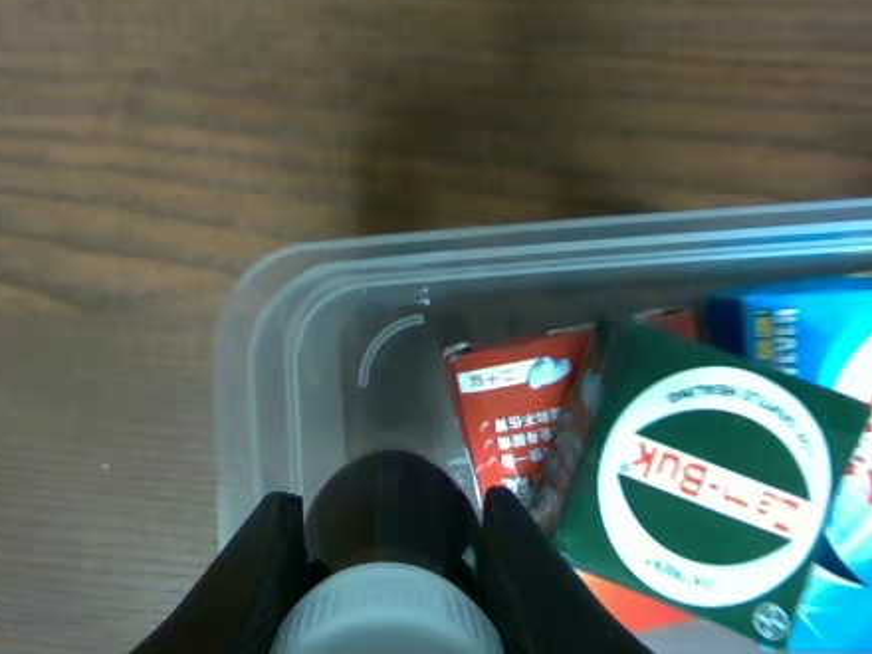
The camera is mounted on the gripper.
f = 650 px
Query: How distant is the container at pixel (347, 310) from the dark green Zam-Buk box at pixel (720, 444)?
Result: 11.6cm
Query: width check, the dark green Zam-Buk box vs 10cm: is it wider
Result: no
